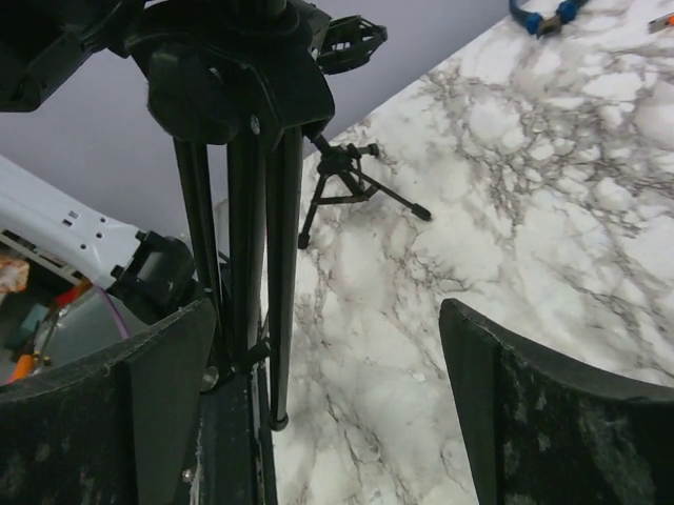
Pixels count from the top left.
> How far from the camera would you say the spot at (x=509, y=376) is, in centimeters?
~8.5 centimeters
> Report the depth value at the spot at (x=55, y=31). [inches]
~7.9 inches
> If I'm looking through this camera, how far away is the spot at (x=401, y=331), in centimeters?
~37.6 centimeters
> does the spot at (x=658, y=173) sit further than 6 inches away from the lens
yes
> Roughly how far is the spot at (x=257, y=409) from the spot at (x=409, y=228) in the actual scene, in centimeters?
~24.7 centimeters
